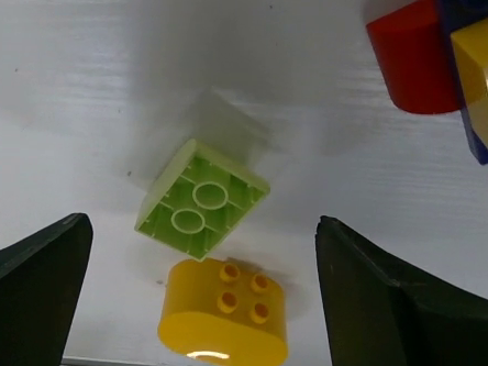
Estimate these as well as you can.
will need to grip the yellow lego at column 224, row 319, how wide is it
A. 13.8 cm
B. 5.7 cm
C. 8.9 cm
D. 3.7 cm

B

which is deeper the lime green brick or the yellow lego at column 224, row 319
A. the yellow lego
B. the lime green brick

A

